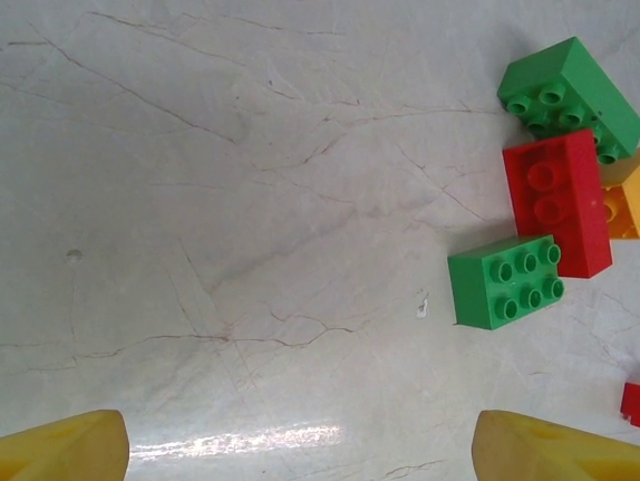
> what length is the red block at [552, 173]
The maximum extent of the red block at [552, 173] is roughly 0.062 m.
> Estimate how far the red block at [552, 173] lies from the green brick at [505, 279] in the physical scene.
The direct distance between the green brick at [505, 279] and the red block at [552, 173] works out to 0.055 m.
